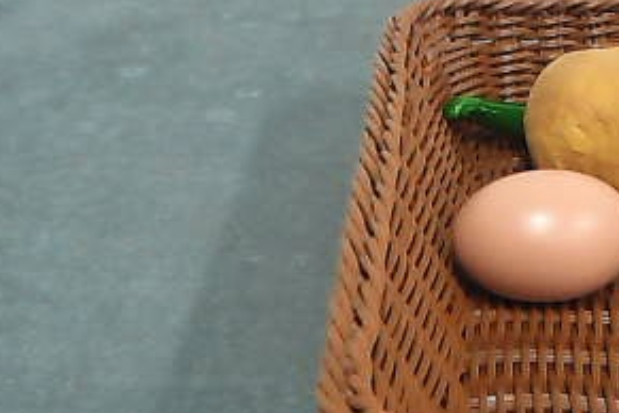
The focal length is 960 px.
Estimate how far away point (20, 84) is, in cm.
52.3
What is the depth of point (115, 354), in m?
0.328
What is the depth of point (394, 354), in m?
0.246
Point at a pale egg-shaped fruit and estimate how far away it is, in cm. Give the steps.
Position in the image: (545, 235)
Edge pixels: (545, 171), (545, 301)
Size in pixels = 301 − 171 = 130 px
Physical size ≈ 4.2 cm
Depth = focal length × physical size ÷ size in pixels = 960 × 4.2 ÷ 130 = 31.0 cm
